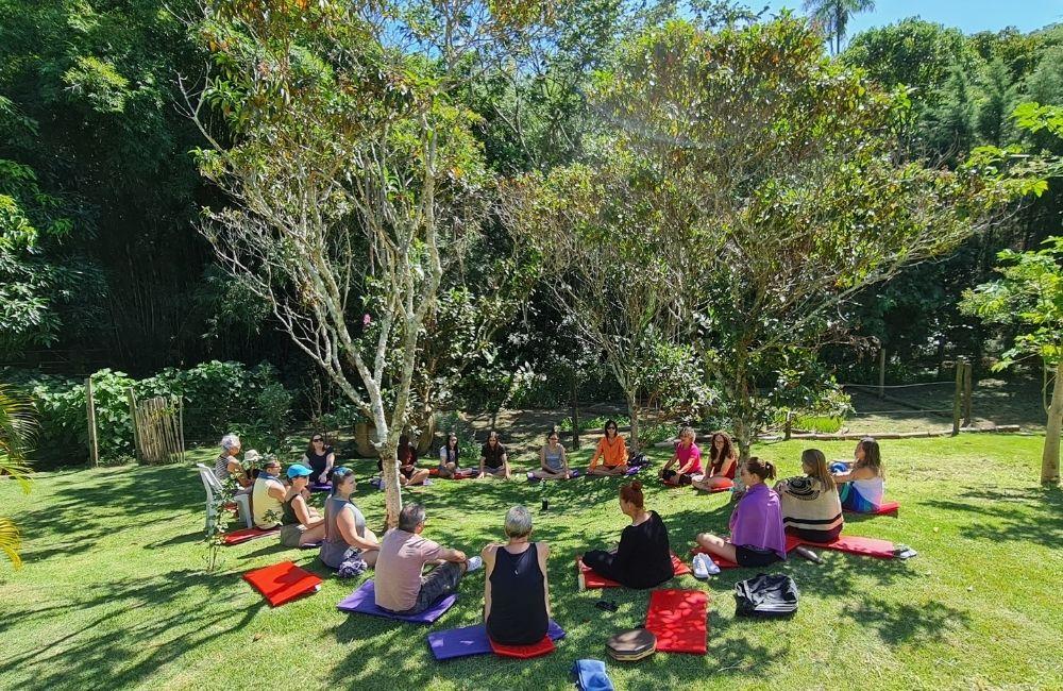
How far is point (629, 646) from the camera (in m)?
3.854
